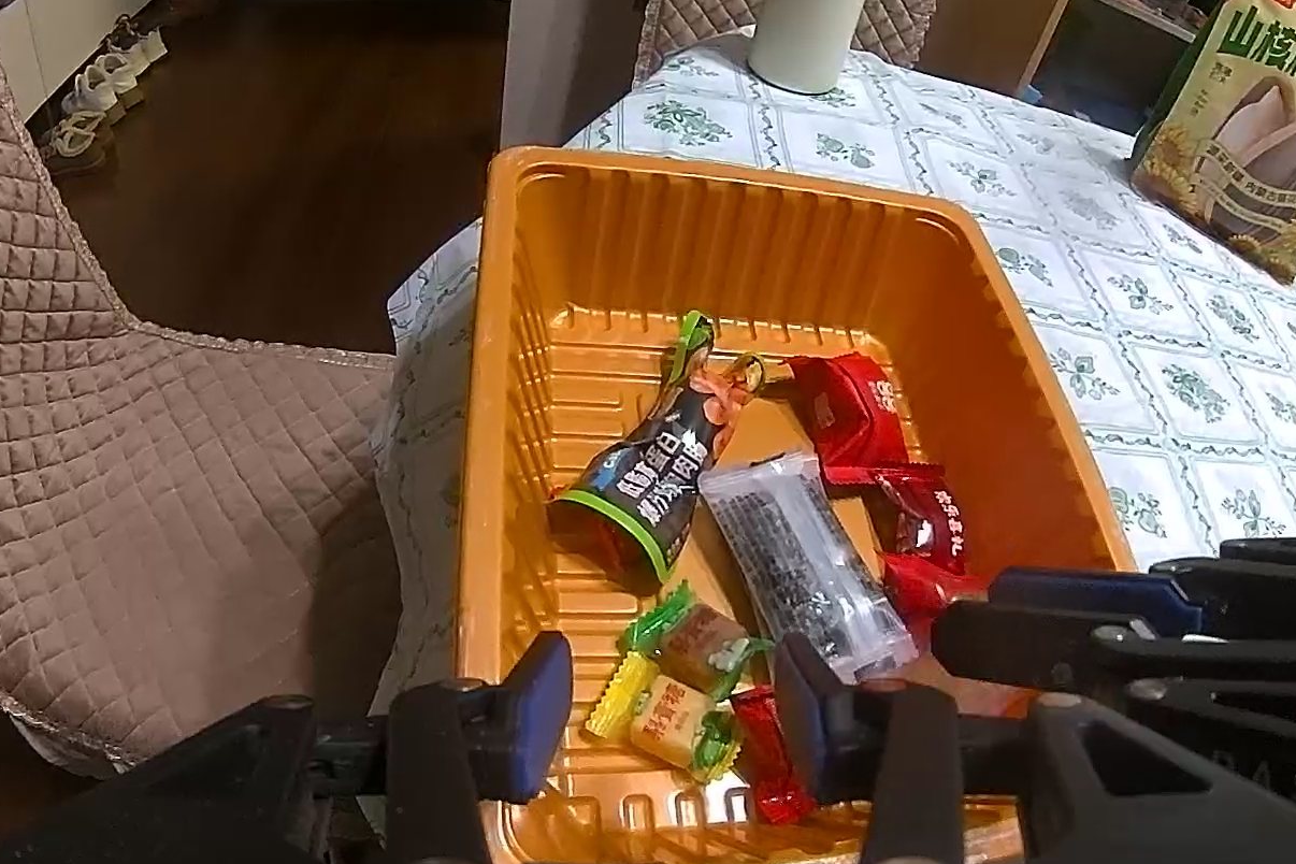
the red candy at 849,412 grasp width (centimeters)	3.6
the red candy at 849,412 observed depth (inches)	12.1
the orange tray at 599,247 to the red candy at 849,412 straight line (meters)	0.122
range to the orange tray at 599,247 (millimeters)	323
